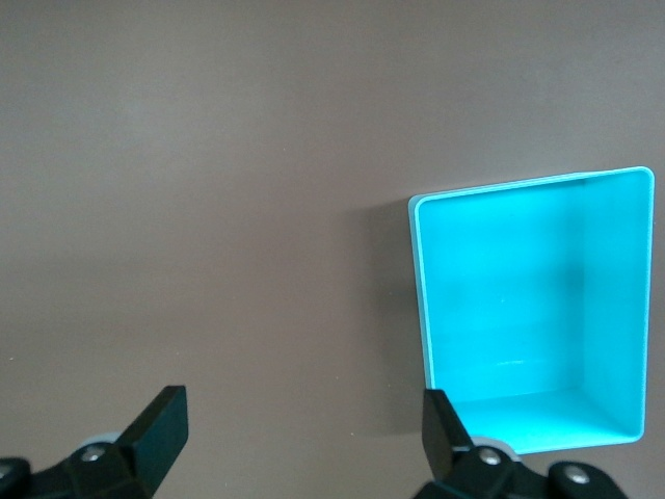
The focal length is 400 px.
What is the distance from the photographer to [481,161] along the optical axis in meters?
0.498

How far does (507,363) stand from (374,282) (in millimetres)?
222

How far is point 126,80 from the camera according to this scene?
18.82 inches

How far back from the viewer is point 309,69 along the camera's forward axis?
0.475m

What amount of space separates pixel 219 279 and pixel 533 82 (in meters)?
0.461

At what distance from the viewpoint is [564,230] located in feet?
1.692

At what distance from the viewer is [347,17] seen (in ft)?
1.516

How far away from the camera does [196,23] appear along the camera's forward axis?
0.464m

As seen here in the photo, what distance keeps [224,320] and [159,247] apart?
12.9cm

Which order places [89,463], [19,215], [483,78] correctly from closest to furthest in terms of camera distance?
[89,463] → [483,78] → [19,215]

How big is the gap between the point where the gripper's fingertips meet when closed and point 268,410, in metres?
0.455

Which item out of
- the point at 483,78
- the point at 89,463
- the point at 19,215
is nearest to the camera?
the point at 89,463

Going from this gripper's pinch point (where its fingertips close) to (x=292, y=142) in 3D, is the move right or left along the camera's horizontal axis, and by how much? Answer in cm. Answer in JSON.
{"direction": "left", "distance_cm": 4.2}

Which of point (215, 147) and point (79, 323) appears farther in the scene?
point (79, 323)

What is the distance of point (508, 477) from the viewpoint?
97 millimetres

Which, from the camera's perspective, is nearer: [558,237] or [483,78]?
[483,78]

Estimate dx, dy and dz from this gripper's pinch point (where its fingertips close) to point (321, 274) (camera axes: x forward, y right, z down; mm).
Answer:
(368, -7, -28)

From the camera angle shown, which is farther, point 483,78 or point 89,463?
point 483,78

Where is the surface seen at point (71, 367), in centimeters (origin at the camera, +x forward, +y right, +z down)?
(56.3, -37.3, 16.4)

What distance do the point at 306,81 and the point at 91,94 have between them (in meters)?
0.260

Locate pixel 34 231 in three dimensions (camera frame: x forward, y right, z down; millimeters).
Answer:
(519, -392, -26)

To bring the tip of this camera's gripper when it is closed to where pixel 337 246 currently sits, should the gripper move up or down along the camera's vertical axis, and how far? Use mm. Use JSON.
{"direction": "up", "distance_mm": 65}

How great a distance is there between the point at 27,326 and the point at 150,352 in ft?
0.561

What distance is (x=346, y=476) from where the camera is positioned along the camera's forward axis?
0.603 meters

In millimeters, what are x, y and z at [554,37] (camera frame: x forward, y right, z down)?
(466, 257, -250)

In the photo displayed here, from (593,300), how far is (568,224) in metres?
0.105

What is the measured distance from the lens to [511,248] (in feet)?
1.712
